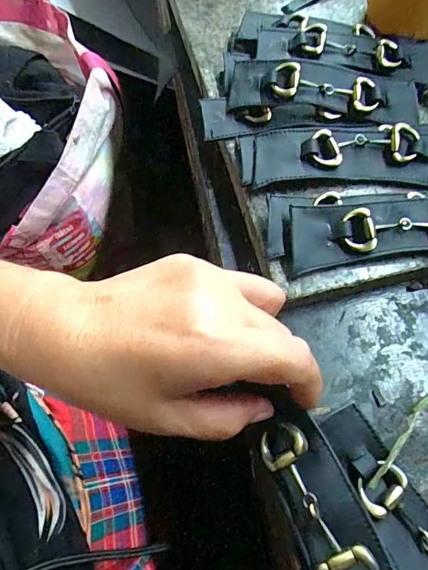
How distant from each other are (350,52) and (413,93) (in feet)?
0.18

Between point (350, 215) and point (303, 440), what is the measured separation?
0.13m

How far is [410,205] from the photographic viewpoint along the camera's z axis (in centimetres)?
22.8

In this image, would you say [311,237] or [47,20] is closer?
[311,237]

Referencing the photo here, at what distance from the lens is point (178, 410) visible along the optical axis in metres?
0.16

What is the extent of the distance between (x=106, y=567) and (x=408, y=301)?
0.25 meters

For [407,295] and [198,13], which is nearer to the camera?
[407,295]

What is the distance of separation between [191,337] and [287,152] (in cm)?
15.4

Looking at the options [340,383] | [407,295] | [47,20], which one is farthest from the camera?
[47,20]

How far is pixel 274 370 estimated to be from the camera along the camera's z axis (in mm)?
154

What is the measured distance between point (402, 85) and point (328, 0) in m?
0.13

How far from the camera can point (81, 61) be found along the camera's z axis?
14.64 inches

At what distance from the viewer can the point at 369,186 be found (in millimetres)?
248

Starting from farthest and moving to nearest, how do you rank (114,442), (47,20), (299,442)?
(47,20), (114,442), (299,442)

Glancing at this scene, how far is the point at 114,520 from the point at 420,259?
0.863 ft

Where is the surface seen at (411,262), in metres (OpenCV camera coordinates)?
(0.118, -0.014, 0.227)

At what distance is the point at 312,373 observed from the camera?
161 millimetres

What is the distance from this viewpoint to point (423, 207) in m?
0.23

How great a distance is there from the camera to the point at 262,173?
0.786 ft

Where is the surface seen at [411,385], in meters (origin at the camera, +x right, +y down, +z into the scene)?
(0.111, 0.056, 0.214)

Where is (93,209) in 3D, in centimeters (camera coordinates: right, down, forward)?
(-12.6, -7.9, 39.8)

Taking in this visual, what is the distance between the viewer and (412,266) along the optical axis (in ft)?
0.74

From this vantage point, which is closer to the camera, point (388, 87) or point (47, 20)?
point (388, 87)
